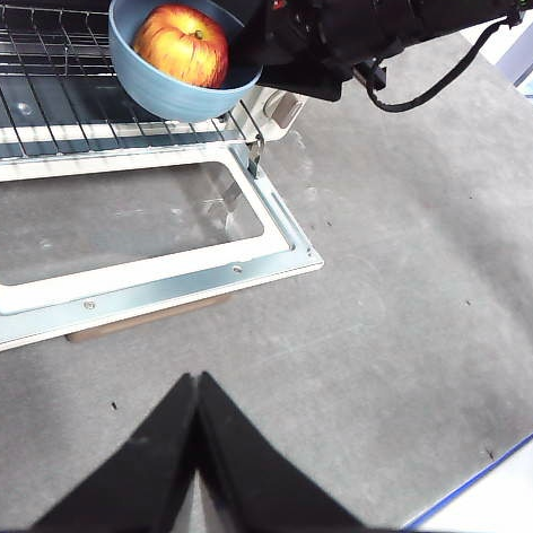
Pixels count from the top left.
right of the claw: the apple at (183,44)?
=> No
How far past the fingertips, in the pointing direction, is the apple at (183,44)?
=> 28.7 cm
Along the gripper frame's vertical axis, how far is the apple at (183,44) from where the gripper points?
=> Up 8.8 cm
